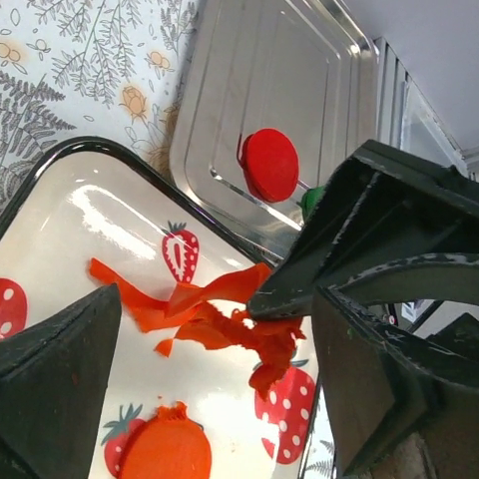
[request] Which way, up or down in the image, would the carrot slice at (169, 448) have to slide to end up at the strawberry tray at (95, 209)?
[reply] up
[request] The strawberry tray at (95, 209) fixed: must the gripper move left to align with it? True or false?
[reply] true
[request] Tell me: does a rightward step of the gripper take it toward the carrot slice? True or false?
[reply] false
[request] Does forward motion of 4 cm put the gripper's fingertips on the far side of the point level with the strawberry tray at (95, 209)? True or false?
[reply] false
